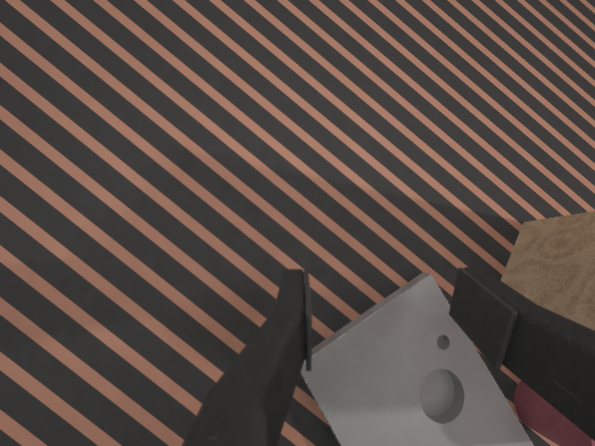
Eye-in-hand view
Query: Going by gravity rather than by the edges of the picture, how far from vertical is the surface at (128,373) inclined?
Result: 90 degrees
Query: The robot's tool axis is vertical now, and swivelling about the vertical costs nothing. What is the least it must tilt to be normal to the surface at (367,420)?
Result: 0 degrees
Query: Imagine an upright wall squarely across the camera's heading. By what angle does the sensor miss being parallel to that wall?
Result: 77 degrees
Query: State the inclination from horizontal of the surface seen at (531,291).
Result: 90 degrees
